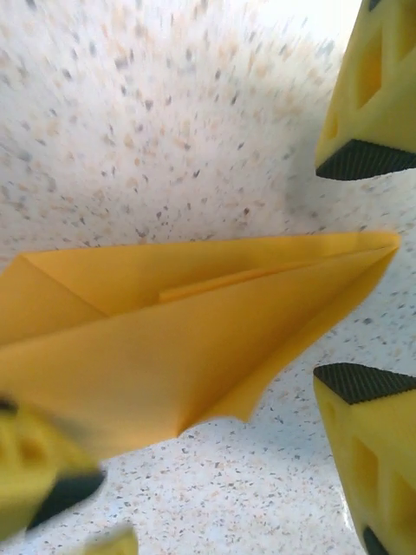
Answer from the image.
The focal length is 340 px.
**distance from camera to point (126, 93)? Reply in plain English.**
Roughly 4.0 inches.

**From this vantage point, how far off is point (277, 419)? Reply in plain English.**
Roughly 6.7 inches.

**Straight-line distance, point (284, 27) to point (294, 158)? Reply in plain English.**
They're about 1.5 inches apart.

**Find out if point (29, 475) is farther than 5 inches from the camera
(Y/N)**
N

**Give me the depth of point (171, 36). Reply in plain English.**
Estimated at 3.8 inches.

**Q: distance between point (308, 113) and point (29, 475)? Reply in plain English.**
5.2 inches

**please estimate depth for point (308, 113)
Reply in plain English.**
Point (308, 113) sits about 4.3 inches away.

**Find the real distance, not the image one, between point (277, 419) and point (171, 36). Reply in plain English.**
Looks like 6.5 inches.

